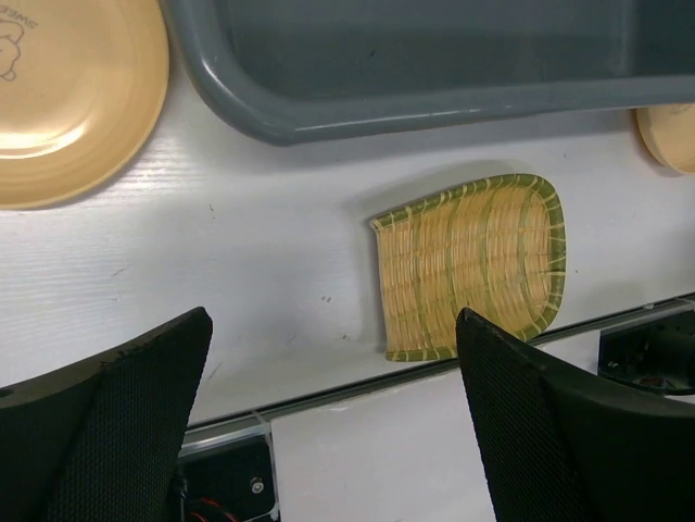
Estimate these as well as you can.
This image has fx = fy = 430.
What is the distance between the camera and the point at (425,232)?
approx. 37.3 centimetres

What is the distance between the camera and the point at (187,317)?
approx. 13.2 centimetres

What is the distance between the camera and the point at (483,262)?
approx. 42.3 centimetres

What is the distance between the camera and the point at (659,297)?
approx. 56.1 centimetres

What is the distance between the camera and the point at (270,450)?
approx. 36.4 centimetres

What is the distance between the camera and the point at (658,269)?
approx. 55.1 centimetres

